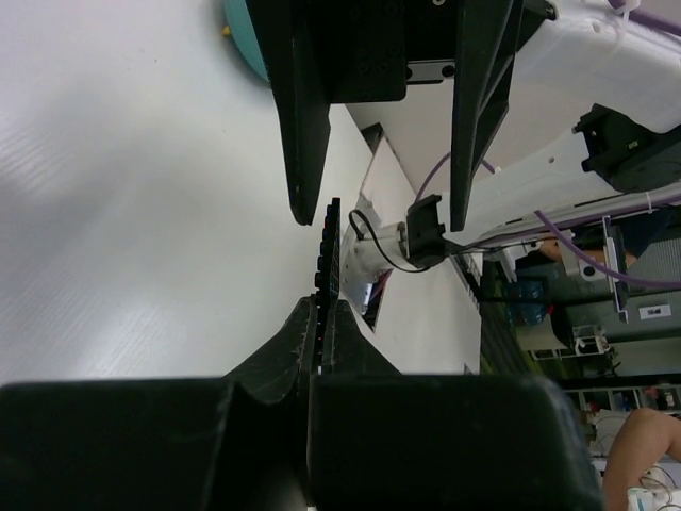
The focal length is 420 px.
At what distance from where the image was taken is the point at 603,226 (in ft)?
2.574

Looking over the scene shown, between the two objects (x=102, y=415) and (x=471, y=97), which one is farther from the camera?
(x=471, y=97)

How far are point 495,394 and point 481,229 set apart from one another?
51.7 centimetres

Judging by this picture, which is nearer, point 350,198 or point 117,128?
point 117,128

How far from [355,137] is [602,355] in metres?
5.123

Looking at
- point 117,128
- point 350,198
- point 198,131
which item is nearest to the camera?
point 117,128

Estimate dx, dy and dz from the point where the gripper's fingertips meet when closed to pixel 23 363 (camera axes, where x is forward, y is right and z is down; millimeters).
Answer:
(117, -200, 51)

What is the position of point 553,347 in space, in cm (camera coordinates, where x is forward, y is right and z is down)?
(477.3, 241.2, 105.6)

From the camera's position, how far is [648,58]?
29.3 cm

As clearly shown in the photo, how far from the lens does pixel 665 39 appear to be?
0.298 m

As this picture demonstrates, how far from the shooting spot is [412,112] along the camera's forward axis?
31.88 inches

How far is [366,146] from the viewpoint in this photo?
79.0cm

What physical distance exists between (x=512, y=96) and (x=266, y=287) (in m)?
0.564

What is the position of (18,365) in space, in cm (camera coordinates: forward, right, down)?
(26.3, -20.8, 7.0)

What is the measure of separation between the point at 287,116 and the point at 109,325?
24.9 centimetres

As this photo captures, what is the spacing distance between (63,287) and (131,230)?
7.3 centimetres

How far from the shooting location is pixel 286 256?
51.6 centimetres

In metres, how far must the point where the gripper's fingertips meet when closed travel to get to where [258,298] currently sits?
0.323

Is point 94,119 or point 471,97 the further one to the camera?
point 94,119

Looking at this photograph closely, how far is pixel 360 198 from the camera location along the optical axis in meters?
0.716

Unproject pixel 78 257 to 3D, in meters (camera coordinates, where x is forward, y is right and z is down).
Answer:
(0.308, -0.199, 0.001)

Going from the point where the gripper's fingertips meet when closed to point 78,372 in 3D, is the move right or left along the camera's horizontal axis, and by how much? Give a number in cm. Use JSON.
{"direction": "left", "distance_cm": 18.1}

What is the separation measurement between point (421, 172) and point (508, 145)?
18.1cm

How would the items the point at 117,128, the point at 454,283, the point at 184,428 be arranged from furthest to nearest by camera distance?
the point at 454,283
the point at 117,128
the point at 184,428

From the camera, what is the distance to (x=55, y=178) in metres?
0.307

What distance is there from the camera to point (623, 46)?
0.283 m

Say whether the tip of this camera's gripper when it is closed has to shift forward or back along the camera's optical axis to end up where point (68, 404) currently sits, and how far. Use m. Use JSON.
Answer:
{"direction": "back", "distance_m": 0.116}
